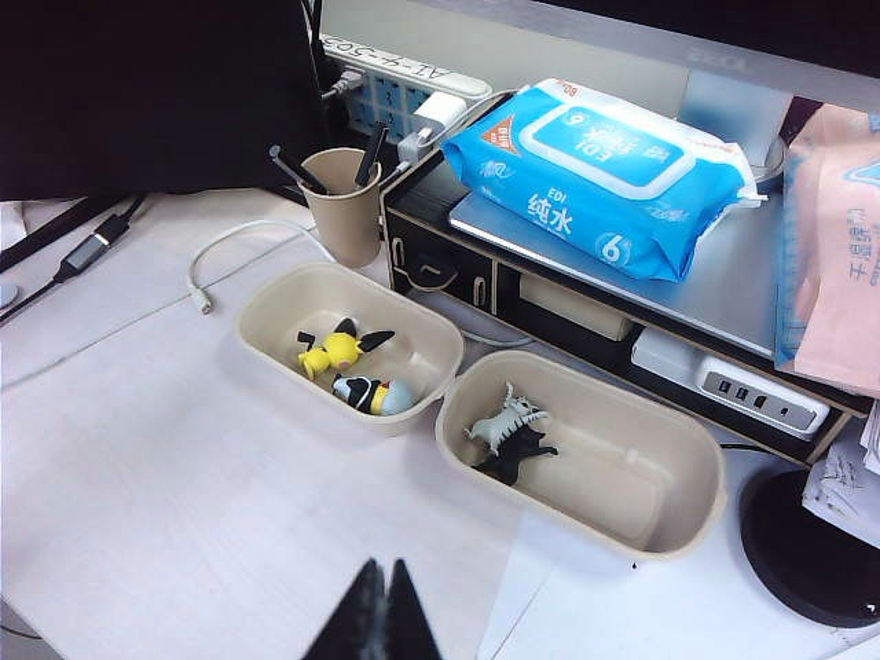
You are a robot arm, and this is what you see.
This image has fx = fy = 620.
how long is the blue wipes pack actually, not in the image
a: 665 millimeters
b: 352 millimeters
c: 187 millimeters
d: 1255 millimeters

c

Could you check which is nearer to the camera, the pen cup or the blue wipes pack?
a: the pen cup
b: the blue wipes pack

b

